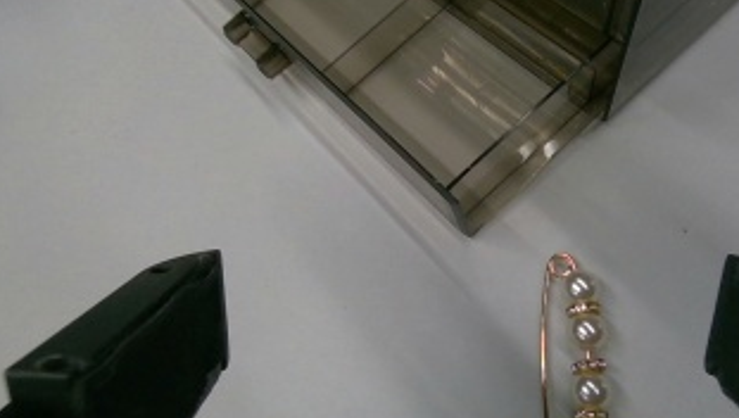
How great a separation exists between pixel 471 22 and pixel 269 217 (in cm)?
10.9

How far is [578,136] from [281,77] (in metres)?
0.12

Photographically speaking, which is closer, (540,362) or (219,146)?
(540,362)

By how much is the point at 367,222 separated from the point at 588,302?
79mm

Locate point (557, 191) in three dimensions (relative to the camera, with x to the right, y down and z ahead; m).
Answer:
(0.064, -0.006, 0.172)

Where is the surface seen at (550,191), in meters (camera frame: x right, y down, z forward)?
(0.062, -0.006, 0.173)

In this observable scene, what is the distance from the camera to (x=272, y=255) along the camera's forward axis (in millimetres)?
189

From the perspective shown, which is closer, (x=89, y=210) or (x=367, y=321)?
(x=367, y=321)

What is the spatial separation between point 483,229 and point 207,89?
0.14m

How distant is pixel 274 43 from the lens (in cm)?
20.3

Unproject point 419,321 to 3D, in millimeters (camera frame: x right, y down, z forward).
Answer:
(16, 37, 165)

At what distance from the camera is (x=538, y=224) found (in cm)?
16.9

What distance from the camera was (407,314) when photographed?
167mm

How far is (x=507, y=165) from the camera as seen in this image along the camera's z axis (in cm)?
16.1

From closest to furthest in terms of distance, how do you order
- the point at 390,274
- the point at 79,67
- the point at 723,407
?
the point at 723,407 < the point at 390,274 < the point at 79,67

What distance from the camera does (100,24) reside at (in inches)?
10.46

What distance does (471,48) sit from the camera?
0.20 m

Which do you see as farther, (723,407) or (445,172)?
(445,172)

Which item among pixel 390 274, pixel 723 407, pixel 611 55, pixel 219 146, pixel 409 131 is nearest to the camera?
pixel 723 407

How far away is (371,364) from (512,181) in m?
0.07

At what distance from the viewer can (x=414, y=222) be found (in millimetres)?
180

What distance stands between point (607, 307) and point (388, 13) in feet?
0.48

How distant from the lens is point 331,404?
0.16 meters
